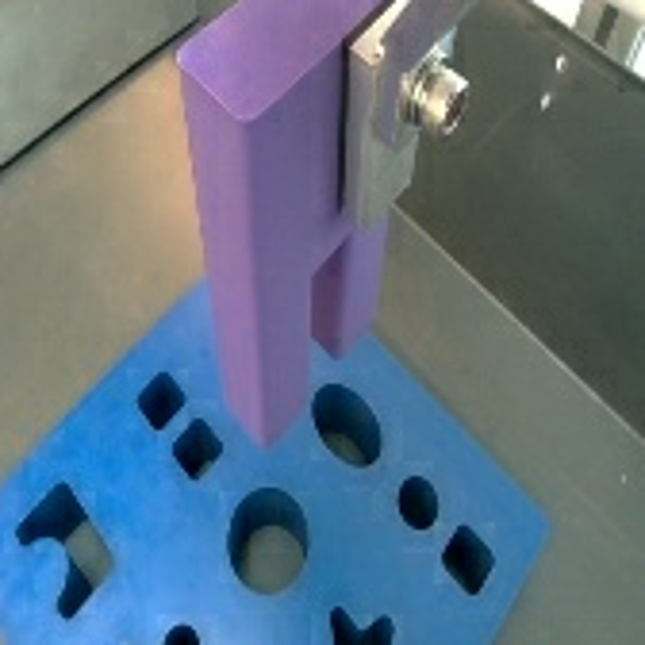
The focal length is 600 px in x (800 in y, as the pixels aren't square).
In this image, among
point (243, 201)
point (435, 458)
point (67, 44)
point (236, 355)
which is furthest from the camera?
point (67, 44)

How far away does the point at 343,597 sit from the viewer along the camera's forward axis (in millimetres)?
312

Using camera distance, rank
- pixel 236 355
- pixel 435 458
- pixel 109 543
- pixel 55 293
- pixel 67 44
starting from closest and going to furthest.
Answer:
pixel 236 355 → pixel 109 543 → pixel 435 458 → pixel 55 293 → pixel 67 44

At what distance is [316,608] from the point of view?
30.9 cm

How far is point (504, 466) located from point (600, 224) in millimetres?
129

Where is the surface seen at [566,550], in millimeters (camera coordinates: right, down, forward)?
(149, 105, 378)

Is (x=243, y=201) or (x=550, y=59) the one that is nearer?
(x=243, y=201)

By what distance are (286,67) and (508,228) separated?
1.056 feet

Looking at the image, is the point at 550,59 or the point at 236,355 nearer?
the point at 236,355

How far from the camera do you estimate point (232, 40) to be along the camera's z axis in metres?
0.117

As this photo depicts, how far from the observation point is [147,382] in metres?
0.354

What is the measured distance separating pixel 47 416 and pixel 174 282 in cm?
11.2

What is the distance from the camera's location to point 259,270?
135 mm

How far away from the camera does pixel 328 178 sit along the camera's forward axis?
137mm

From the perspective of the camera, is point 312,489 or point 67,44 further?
point 67,44

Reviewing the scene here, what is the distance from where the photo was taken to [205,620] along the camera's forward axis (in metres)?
0.304

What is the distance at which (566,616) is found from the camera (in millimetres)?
362

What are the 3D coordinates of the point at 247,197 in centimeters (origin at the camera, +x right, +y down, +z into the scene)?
(-1.5, -1.9, 12.1)

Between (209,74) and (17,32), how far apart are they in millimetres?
442

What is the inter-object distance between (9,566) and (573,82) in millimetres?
355

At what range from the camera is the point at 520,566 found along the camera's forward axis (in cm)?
32.2

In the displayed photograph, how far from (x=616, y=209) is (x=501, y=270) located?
10.0 cm

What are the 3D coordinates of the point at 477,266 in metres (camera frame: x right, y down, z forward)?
(0.115, -0.031, 0.447)
